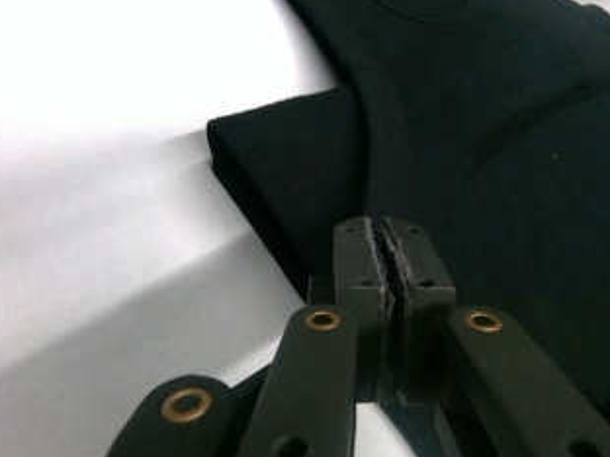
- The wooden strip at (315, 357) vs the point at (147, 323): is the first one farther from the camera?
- I can't see the wooden strip here.
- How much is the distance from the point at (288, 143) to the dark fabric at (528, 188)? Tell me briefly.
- The straight-line distance between the point at (288, 143) and the dark fabric at (528, 188) is 13.4 centimeters.
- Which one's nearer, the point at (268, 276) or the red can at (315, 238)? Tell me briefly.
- I'd need a view that shows the red can, and this one doesn't.
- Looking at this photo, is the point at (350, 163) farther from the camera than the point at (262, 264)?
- yes
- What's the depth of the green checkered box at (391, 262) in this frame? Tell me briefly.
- I don't see any green checkered box in this image.
